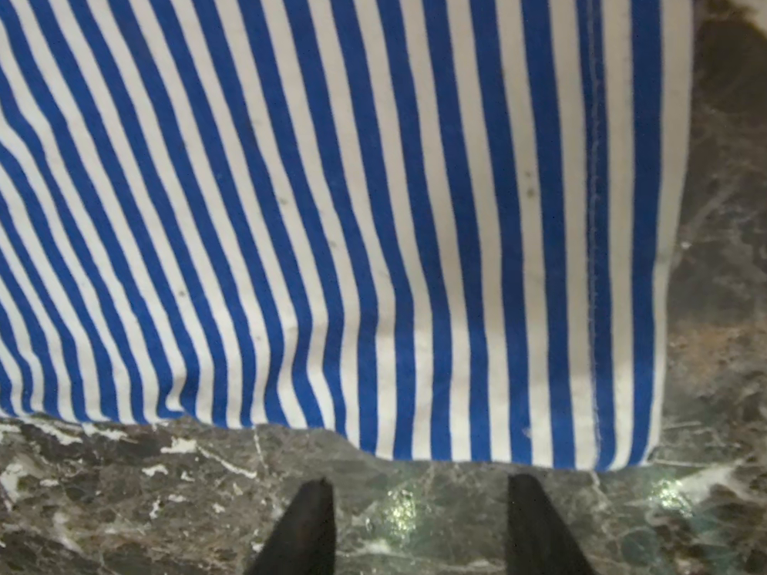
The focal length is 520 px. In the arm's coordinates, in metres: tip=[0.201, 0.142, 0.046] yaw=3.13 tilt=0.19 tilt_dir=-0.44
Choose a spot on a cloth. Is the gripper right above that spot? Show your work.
Cloth: at (186, 65)
Spot straight below the gripper: (448, 369)
Error right in the image: about -0.058 m
Error up in the image: about 0.067 m
Image right, in the arm's axes = (cos(yaw), sin(yaw)) = (cos(3.13), sin(3.13)) = (-1.000, 0.012)
Image up, in the arm's axes = (-sin(yaw), cos(yaw)) = (-0.012, -1.000)
Move = error right * image right + error up * image up = -0.058 * (-1.000, 0.012) + 0.067 * (-0.012, -1.000) = (0.057, -0.068) m
Target = tip + move = (0.201, 0.142) + (0.057, -0.068) = (0.258, 0.074) m
Length of the move = sqrt(0.057^2 + (-0.068)^2) = 0.089 m
Lined up (within 0.02 m)? 0.089 >= 0.02, so no
